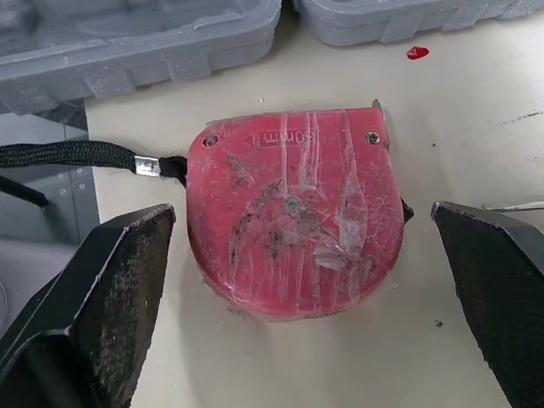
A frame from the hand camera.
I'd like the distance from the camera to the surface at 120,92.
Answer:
~12.5 cm.
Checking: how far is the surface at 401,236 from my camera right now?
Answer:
~9.6 cm.
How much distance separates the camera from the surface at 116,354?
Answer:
~6.5 cm.
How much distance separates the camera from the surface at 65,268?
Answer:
~6.4 cm.
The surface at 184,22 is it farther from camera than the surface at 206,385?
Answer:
Yep.
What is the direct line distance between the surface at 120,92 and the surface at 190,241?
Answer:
~6.1 cm.
